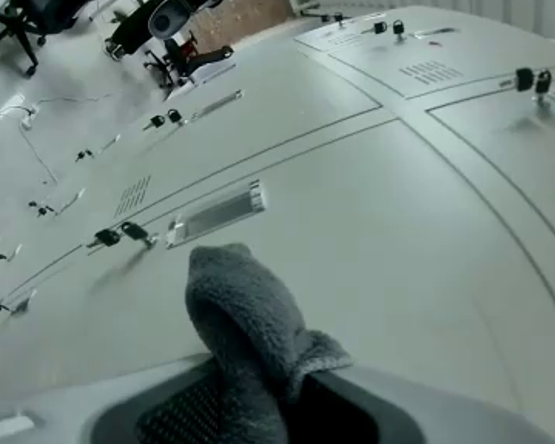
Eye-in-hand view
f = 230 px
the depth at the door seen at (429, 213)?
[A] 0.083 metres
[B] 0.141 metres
B
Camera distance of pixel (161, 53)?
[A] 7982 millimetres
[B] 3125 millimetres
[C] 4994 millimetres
B
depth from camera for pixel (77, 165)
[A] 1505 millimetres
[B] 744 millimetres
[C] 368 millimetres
B
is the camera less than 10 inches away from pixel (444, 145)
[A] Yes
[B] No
A
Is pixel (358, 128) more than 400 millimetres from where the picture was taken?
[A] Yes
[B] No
B
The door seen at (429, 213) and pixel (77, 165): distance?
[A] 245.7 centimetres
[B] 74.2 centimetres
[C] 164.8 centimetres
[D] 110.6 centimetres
D
